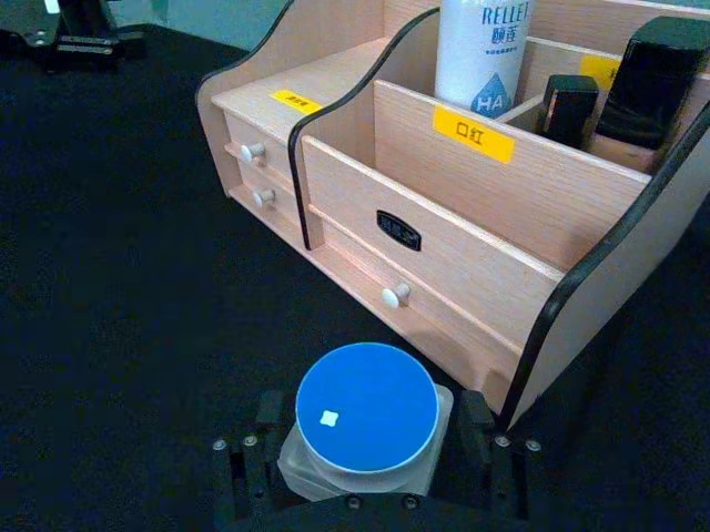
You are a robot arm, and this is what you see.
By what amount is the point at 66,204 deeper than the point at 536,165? 172 mm
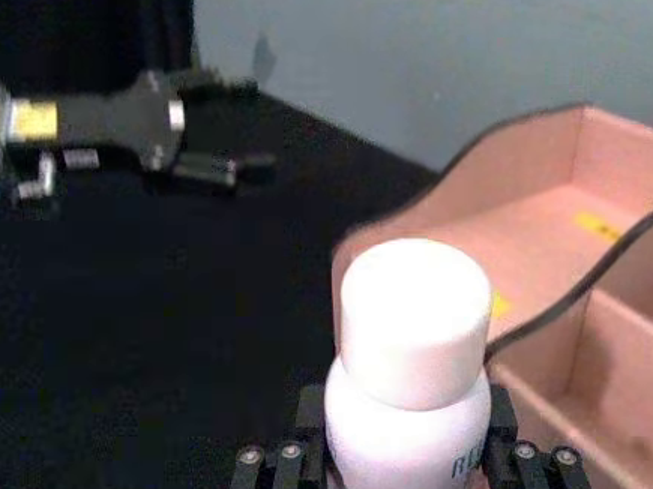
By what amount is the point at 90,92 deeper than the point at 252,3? 154 mm
